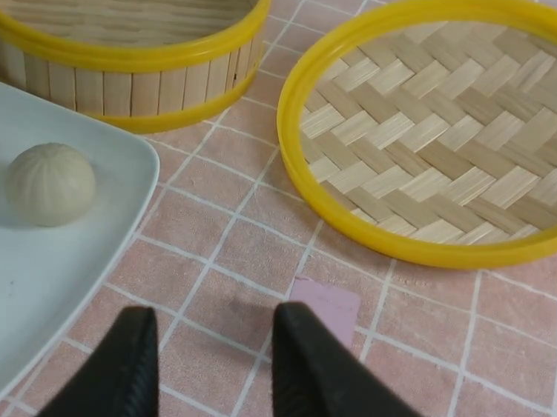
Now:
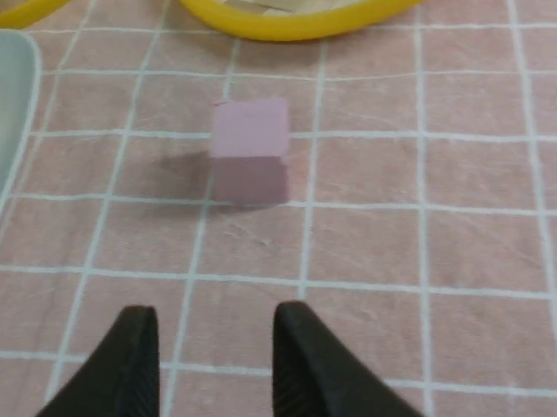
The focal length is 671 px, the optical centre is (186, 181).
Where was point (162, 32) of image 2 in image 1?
[261, 184]
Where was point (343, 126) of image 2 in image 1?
[396, 334]
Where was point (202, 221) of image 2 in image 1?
[253, 372]
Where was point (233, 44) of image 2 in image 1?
[318, 220]
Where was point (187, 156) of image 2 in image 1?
[255, 306]
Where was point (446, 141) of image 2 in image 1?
[480, 383]
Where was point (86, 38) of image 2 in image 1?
[198, 166]
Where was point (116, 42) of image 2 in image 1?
[222, 179]
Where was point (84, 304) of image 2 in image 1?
hidden
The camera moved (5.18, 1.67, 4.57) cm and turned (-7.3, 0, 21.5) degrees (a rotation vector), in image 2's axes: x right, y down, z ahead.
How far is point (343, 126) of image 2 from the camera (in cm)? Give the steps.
In image 1: (396, 334)
Lens distortion: small
Without the rotation = (396, 334) rotated by (7.3, 0, -21.5) degrees = (418, 162)
Shift in x = 418 − 343 = 75 px
Pixels from centre = 418 − 186 = 232 px
Depth = (focal length × move right − pixels from centre × move ahead) ÷ shift = (671 × 5.18 − 232 × 4.57) ÷ 75 = (3475.78 − 1060.24) ÷ 75 = 2415.54 ÷ 75 = 32.2 cm
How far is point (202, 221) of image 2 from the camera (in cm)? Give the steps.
In image 1: (253, 372)
Lens distortion: small
Without the rotation = (253, 372) rotated by (7.3, 0, -21.5) degrees = (299, 248)
Shift in x = 299 − 202 = 97 px
Pixels from centre = 299 − 186 = 113 px
Depth = (focal length × move right − pixels from centre × move ahead) ÷ shift = (671 × 5.18 − 113 × 4.57) ÷ 97 = (3475.78 − 516.41) ÷ 97 = 2959.37 ÷ 97 = 30.5 cm
